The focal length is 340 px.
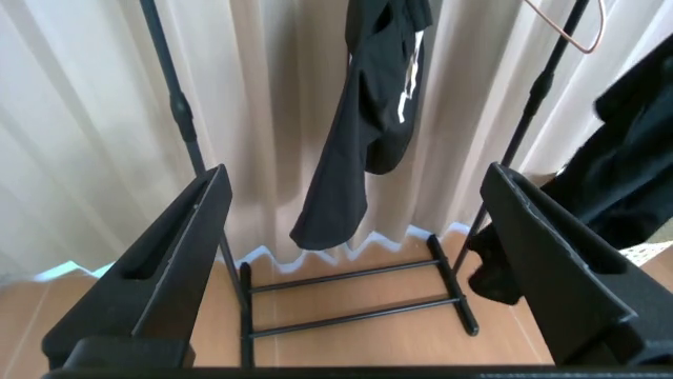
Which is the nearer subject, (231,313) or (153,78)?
(153,78)

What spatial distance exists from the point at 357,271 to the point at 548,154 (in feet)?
2.70

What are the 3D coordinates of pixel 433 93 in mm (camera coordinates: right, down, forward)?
(275, -260, 933)

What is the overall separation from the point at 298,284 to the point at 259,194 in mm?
397

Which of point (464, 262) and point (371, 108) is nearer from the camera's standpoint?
point (371, 108)

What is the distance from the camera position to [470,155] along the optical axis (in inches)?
43.89

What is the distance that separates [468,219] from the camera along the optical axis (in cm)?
145.5

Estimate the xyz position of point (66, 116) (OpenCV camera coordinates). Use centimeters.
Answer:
(-65.6, -18.0, 84.8)

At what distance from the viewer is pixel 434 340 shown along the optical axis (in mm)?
1168

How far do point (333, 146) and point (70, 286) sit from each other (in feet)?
4.57

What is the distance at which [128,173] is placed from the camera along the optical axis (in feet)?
3.23

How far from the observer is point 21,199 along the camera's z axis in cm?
102.4

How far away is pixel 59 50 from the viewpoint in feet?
2.39

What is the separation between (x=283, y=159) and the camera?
1.00 metres

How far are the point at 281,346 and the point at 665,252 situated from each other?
1612 mm

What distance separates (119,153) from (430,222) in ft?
3.64

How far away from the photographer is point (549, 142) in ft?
3.92

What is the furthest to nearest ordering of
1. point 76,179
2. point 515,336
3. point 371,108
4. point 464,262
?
1. point 464,262
2. point 515,336
3. point 76,179
4. point 371,108

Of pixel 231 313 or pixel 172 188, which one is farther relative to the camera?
pixel 231 313

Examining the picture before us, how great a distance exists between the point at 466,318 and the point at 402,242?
385mm

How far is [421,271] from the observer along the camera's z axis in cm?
135.8

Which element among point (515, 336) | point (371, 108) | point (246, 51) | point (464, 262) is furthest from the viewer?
point (464, 262)

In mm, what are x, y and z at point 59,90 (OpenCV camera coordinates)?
(-631, -229, 794)
